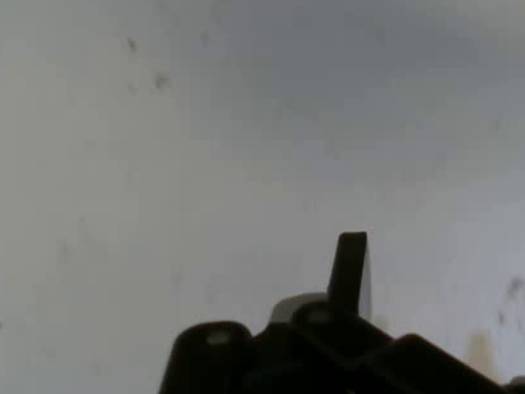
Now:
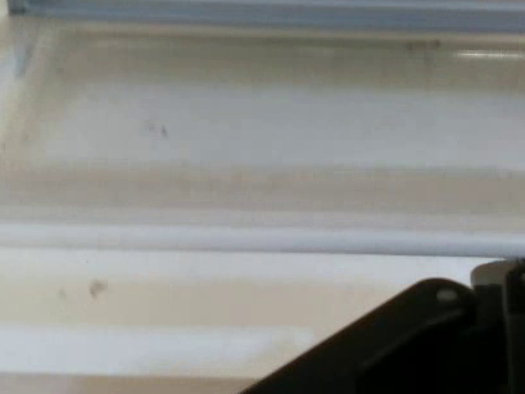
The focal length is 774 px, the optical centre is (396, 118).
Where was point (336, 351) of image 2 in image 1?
on the gripper
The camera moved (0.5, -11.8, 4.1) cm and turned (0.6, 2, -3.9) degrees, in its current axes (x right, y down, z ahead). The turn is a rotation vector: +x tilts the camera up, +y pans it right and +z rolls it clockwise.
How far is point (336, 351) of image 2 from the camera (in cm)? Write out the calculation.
Match in image 1: it moves with the camera, so can't triangulate
Estimated depth ≈ 11.7 cm
